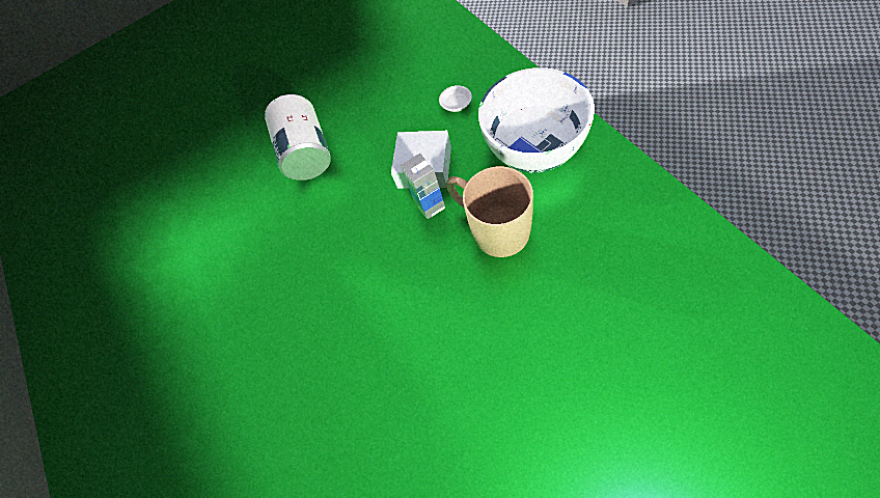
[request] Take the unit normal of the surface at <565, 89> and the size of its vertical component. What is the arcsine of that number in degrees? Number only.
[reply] 12
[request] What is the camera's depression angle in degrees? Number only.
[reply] 62
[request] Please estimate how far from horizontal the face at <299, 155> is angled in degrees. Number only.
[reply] 89
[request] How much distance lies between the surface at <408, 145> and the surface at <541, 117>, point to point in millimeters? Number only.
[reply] 197
